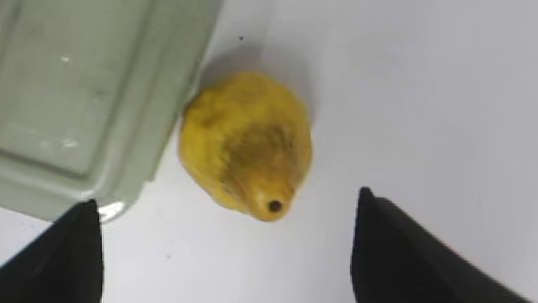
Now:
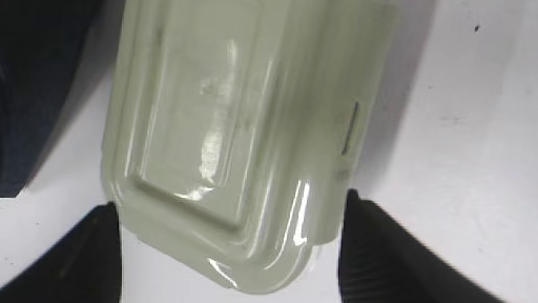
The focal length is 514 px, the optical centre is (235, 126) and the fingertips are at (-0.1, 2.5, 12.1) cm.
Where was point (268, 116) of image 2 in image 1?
[121, 89]
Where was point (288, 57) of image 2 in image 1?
[142, 49]
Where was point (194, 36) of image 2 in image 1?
[58, 19]
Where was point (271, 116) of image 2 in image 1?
[124, 89]
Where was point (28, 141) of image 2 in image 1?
out of view
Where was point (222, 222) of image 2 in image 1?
[70, 172]
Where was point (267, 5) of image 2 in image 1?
[128, 6]
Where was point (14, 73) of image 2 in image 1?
out of view
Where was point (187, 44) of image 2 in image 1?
[47, 24]
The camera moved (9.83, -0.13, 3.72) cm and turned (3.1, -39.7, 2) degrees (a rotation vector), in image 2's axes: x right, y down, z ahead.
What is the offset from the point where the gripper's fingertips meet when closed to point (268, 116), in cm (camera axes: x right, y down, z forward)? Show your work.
Match in image 1: (121, 89)
Lens distortion: small
With the camera's turn undone = (121, 89) rotated by (-3.1, 39.7, -2) degrees = (498, 113)
Disparity in x = 498 - 268 = 230 px
Pixels from centre = 498 - 235 = 263 px
Depth = (focal length * move right - pixels from centre * move ahead) / disparity = (514 * 9.83 - 263 * 3.72) / 230 = (5052.62 - 978.36) / 230 = 4074.26 / 230 = 17.7 cm
Right of the camera = (x - centre x) * depth / focal length = (268 - 235) * 17.7 / 514 = 1.1 cm
Down from the camera = (y - centre y) * depth / focal length = (116 - 126) * 17.7 / 514 = -0.3 cm
Offset = (right, down, depth) - fingertips = (1.1, -0.3, 17.7) - (-0.1, 2.5, 12.1) = (1.2, -2.8, 5.6) cm
Would the fingertips close on that exact spot? no
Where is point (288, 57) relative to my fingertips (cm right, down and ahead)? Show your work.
Match in image 1: (142, 49)
Lens distortion: small
With the camera's turn undone = (142, 49) rotated by (-3.1, 39.7, -2) degrees = (522, 67)
Disparity in x = 522 - 288 = 234 px
Pixels from centre = 522 - 235 = 287 px
Depth = (focal length * move right - pixels from centre * move ahead) / disparity = (514 * 9.83 - 287 * 3.72) / 234 = (5052.62 - 1067.64) / 234 = 3984.98 / 234 = 17.0 cm
Right of the camera = (x - centre x) * depth / focal length = (288 - 235) * 17.0 / 514 = 1.8 cm
Down from the camera = (y - centre y) * depth / focal length = (57 - 126) * 17.0 / 514 = -2.3 cm
Offset = (right, down, depth) - fingertips = (1.8, -2.3, 17.0) - (-0.1, 2.5, 12.1) = (1.9, -4.8, 4.9) cm
Would the fingertips close on that exact spot? no
